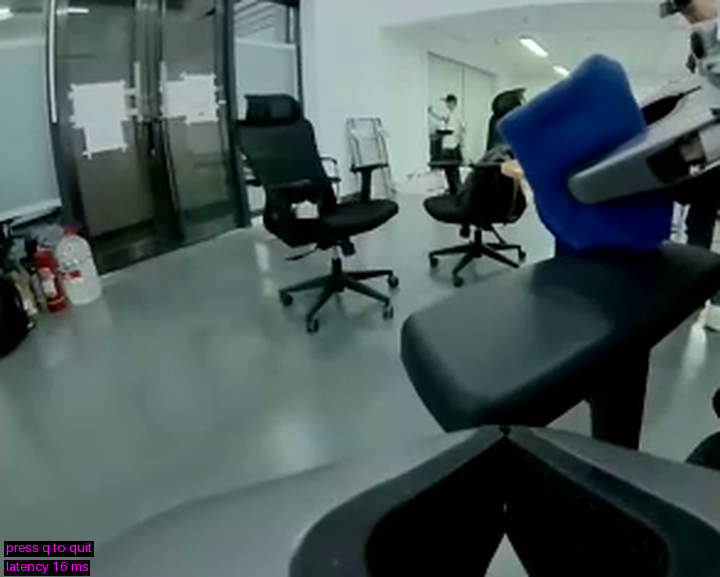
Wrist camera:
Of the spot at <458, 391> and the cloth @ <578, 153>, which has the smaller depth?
The spot at <458, 391>
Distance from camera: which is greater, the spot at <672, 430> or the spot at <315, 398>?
The spot at <315, 398>
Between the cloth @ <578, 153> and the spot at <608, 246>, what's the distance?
7.3cm
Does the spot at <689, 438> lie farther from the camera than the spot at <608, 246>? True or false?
True
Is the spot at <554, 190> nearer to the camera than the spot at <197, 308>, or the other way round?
The spot at <554, 190>
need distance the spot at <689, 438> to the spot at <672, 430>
6.3cm
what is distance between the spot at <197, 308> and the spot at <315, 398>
125.5cm
